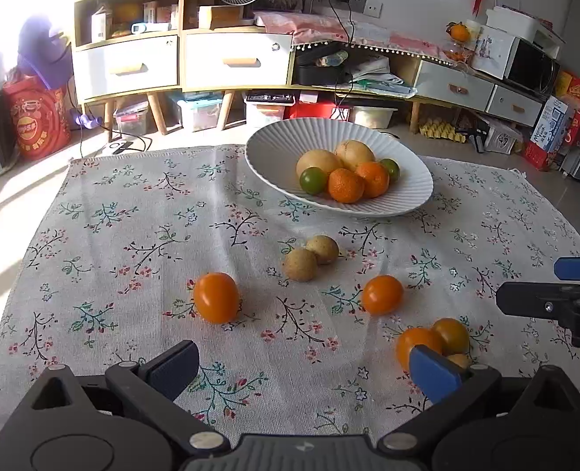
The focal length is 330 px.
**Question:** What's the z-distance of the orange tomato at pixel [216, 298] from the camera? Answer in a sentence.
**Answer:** It's 21.1cm away.

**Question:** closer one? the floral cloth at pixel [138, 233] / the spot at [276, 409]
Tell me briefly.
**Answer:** Going with the spot at [276, 409].

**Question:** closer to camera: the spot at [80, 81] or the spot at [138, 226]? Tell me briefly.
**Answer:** Closer: the spot at [138, 226]

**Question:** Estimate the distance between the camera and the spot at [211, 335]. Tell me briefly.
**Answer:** 21.0cm, roughly.

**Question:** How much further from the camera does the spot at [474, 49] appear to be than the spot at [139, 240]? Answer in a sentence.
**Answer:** I'd say 102.6cm.

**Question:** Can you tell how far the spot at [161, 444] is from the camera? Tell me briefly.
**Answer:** Roughly 5.3cm from the viewpoint.

